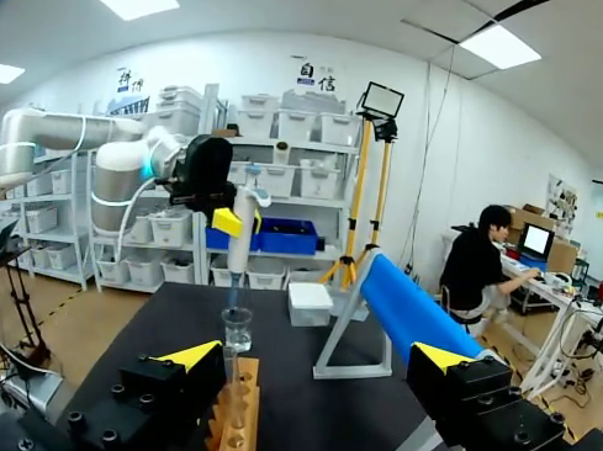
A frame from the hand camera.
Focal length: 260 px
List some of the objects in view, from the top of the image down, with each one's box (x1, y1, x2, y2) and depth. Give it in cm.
1. white storage bin: [242, 95, 280, 113]; 170.0 cm
2. white storage bin: [155, 105, 200, 136]; 164.6 cm
3. white storage bin: [279, 110, 317, 143]; 175.8 cm
4. white storage bin: [237, 110, 274, 138]; 175.8 cm
5. white storage bin: [321, 113, 361, 147]; 176.0 cm
6. white storage bin: [301, 159, 340, 200]; 184.8 cm
7. white storage bin: [258, 164, 296, 197]; 175.5 cm
8. white storage bin: [149, 208, 192, 248]; 171.5 cm
9. blue plastic bin: [259, 218, 318, 255]; 188.0 cm
10. blue plastic bin: [206, 227, 260, 251]; 183.3 cm
11. white storage bin: [247, 258, 286, 291]; 216.1 cm
12. white storage bin: [126, 258, 162, 287]; 187.2 cm
13. white storage bin: [162, 259, 195, 283]; 191.9 cm
14. white storage bin: [97, 260, 128, 285]; 180.7 cm
15. white storage bin: [289, 283, 333, 327]; 65.1 cm

